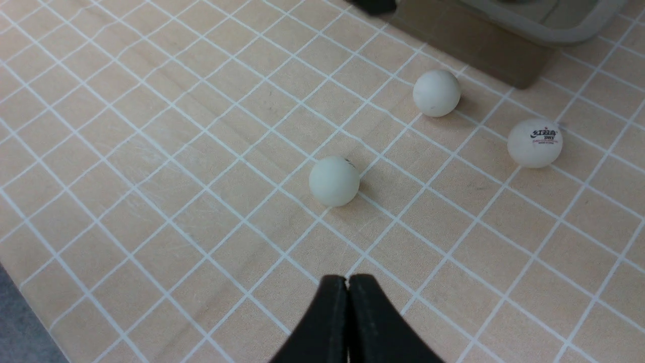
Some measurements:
- Which is nearer in depth, the spot at pixel (602, 287) or the spot at pixel (192, 84)?
- the spot at pixel (602, 287)
- Which is nearer in depth, the spot at pixel (308, 253) or the spot at pixel (286, 20)?
- the spot at pixel (308, 253)
- Which is nearer in depth, the spot at pixel (366, 335) or the spot at pixel (621, 166)?
- the spot at pixel (366, 335)
- Under 50 centimetres from the camera, the spot at pixel (391, 216)?
- yes
- How far is the spot at pixel (602, 287) away from the spot at pixel (621, 166)?
- approximately 10.7 centimetres
- Estimate the distance that separates the spot at pixel (192, 84) and the spot at pixel (366, 335).
- approximately 41.5 centimetres
